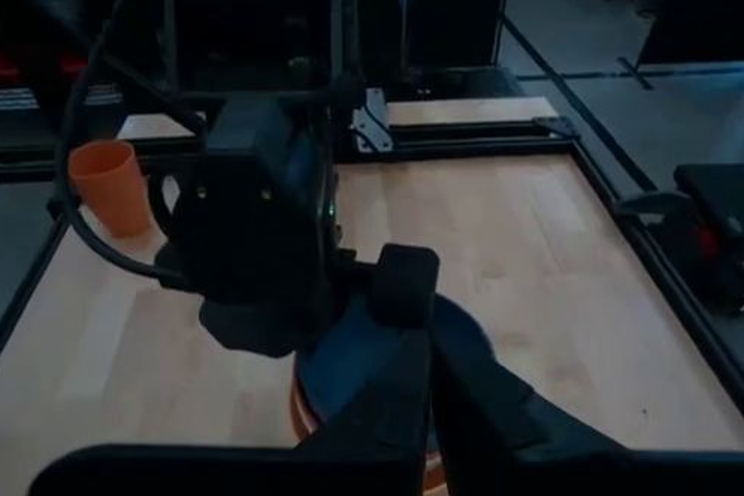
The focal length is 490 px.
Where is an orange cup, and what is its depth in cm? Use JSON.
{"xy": [103, 166], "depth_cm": 59.7}
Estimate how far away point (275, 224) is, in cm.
19.6
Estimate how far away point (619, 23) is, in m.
3.874
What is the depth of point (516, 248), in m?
0.615
